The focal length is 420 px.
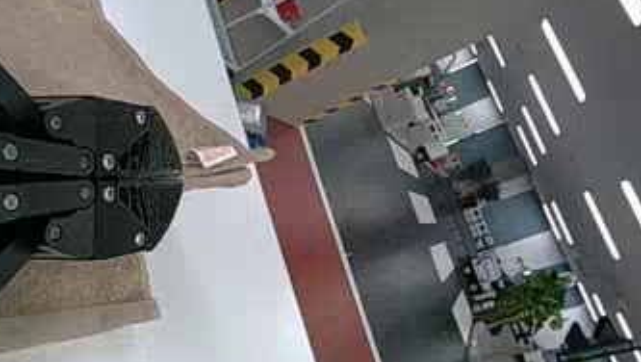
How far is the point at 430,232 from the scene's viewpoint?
7001 millimetres

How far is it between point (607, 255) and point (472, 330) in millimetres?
3150

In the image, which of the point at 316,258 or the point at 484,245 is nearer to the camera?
the point at 316,258

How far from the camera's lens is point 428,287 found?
5.324 m

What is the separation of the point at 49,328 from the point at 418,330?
4.364 metres

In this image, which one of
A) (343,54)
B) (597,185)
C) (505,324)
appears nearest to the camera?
(343,54)

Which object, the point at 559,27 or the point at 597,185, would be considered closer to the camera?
the point at 559,27

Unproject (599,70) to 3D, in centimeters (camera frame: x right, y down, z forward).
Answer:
(315.8, -125.3, 465.8)

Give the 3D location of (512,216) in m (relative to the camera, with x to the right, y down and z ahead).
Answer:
(5.973, 1.103, 12.914)

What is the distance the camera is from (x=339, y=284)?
289.4 centimetres

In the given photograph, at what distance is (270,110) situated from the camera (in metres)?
2.671

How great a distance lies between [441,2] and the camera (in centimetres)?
209.0

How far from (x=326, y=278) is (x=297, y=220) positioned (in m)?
0.429

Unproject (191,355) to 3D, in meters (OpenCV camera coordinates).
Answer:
(-0.101, 0.137, 0.329)

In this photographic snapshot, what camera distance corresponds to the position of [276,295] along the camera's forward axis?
47.0cm

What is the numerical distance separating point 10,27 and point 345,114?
466.4 centimetres

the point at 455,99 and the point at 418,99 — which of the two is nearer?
the point at 418,99

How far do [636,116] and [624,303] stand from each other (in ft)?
18.091

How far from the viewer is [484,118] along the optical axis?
40.649ft

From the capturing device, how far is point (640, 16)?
3306 millimetres

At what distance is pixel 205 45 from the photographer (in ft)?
1.760

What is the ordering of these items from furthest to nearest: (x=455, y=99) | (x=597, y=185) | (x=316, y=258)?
(x=455, y=99) → (x=597, y=185) → (x=316, y=258)

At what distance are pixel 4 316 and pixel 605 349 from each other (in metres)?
6.675
